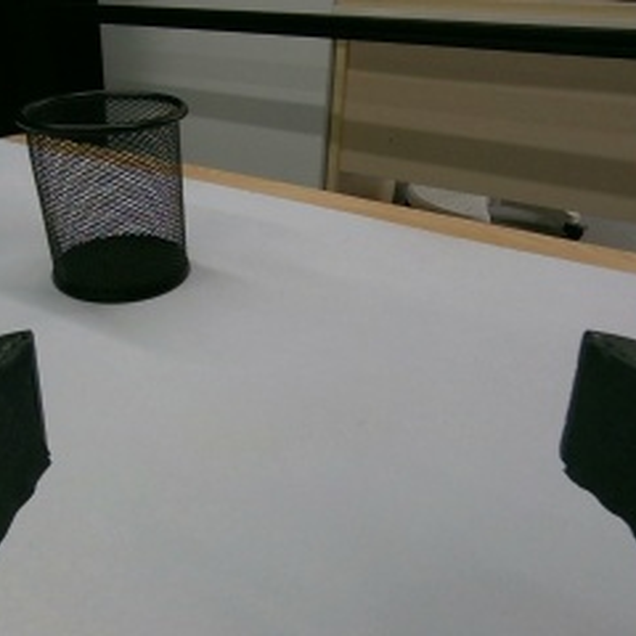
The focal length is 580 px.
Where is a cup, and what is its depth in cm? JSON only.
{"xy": [104, 136], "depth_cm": 27.5}
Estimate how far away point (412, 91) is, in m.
1.369
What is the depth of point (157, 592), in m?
0.172
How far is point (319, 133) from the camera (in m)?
1.496
